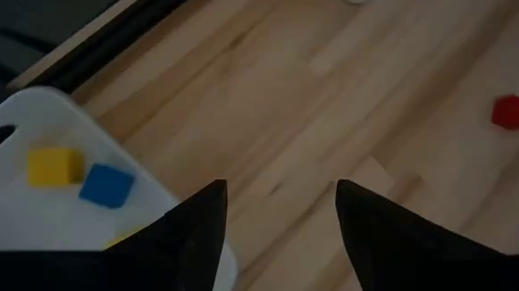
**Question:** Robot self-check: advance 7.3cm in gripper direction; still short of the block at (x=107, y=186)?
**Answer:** Yes

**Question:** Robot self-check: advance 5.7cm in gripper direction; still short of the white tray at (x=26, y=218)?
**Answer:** Yes

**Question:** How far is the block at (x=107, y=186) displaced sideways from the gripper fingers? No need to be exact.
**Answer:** 6in left

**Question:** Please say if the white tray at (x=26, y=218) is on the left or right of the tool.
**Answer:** Left

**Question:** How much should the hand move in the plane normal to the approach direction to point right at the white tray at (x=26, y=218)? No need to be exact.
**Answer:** 9in left, 4in down

